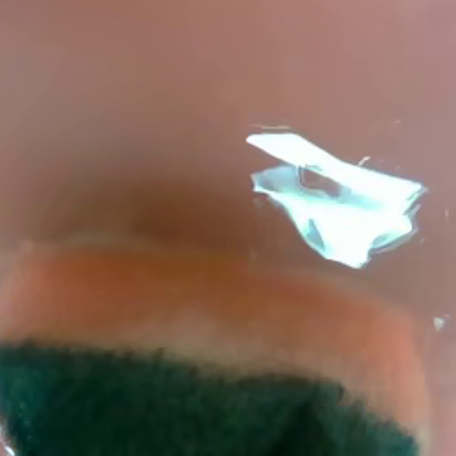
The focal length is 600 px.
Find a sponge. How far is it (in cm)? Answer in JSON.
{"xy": [203, 377], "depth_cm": 7.4}
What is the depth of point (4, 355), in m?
0.08
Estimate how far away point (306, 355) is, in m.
0.08
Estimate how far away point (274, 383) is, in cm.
7.4
